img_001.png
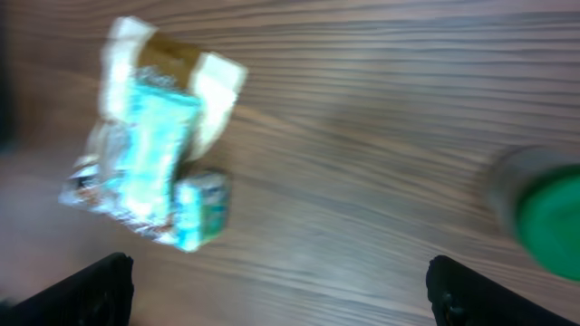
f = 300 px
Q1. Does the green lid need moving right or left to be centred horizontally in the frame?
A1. Left

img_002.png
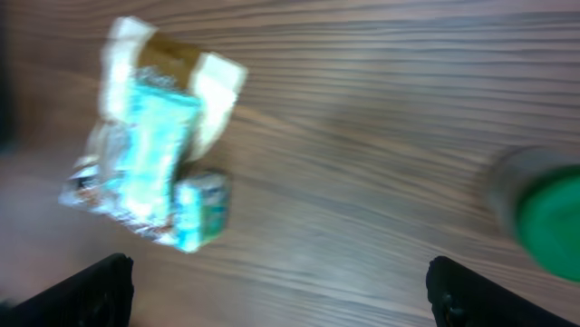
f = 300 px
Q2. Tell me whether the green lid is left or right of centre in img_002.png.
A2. Right

